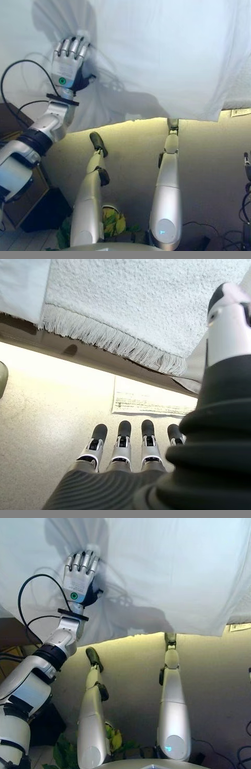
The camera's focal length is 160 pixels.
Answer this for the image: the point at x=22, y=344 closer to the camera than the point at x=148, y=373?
yep
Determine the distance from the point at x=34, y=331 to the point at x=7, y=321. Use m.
Somewhere around 0.042 m.
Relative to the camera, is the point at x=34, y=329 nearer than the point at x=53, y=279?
nope
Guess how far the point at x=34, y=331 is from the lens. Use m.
Maybe 0.317 m.
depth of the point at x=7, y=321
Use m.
The camera is 0.299 m from the point at x=7, y=321.
